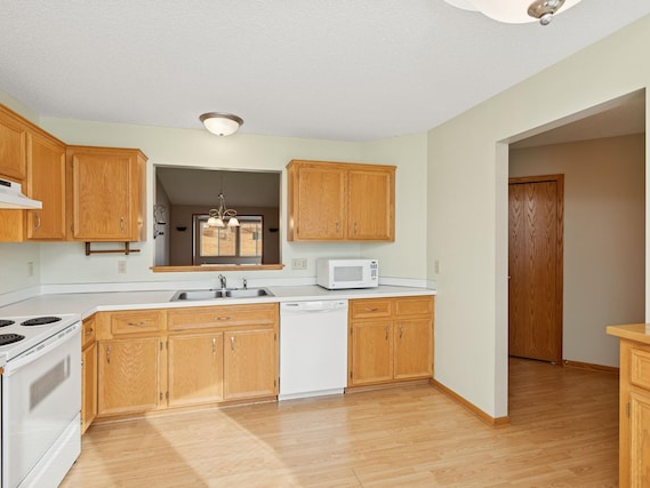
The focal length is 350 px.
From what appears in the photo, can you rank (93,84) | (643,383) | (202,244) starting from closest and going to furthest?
(643,383), (93,84), (202,244)

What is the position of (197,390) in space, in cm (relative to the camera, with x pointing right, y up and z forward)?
(-99, -112, 267)

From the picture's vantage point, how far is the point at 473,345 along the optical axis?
2.83 meters

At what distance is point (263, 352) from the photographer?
283cm

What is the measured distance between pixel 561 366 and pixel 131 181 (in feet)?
14.9

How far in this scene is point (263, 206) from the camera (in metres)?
6.63

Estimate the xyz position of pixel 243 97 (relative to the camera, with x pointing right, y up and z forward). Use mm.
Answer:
(-594, 1066, 2546)

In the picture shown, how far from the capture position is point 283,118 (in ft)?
9.77

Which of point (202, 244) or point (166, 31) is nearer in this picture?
point (166, 31)

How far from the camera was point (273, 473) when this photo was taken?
2.00 metres

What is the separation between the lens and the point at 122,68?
209 centimetres

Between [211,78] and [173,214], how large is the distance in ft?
15.4

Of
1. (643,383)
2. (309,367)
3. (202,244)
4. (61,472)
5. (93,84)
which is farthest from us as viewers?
(202,244)

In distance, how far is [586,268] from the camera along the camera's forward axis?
3745 mm

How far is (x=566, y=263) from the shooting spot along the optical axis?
3.84m

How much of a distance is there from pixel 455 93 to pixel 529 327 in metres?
2.81

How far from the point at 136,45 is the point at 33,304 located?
76.3 inches

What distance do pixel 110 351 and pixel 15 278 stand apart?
0.90 m

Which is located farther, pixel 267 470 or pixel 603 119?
pixel 603 119

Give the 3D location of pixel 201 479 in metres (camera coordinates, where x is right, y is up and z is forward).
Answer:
(-0.69, -1.31, 1.93)

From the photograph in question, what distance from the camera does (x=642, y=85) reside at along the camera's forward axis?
5.78ft

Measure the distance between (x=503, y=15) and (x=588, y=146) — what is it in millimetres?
3379

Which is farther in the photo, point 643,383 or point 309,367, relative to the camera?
point 309,367
